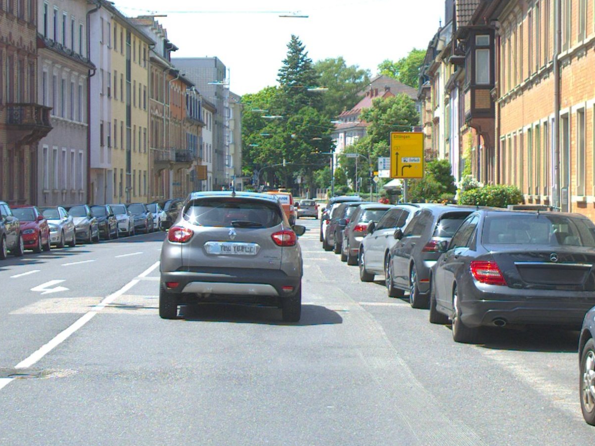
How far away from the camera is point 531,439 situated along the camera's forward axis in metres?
10.8

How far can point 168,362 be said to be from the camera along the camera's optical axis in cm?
1515

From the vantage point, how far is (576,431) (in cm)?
1128

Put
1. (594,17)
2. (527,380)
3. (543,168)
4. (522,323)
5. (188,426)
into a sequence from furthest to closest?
(543,168) → (594,17) → (522,323) → (527,380) → (188,426)

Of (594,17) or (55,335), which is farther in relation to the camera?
(594,17)

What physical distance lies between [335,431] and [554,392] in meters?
3.03

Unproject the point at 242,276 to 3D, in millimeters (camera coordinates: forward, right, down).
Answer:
(19872, -647, 618)

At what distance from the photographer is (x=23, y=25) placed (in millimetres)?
66464

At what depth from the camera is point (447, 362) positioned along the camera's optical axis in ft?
50.8

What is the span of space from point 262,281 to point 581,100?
20.8 metres

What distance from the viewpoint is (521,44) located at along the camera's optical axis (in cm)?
5703

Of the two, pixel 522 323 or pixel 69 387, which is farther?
pixel 522 323

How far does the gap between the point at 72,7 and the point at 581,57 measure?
4239 cm

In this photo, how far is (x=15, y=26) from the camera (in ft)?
214

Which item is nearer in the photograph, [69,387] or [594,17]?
[69,387]

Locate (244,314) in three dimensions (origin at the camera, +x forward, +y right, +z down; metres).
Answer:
(20.99, -0.66, 1.13)

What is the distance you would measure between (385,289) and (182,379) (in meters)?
13.5

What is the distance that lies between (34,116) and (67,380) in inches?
2110

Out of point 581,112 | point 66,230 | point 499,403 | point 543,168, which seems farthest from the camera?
point 66,230

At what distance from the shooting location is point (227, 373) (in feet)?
46.8

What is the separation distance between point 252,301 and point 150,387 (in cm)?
753

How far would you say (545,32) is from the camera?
160ft

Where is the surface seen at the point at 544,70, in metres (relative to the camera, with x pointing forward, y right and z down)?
(48.80, 7.05, -4.33)
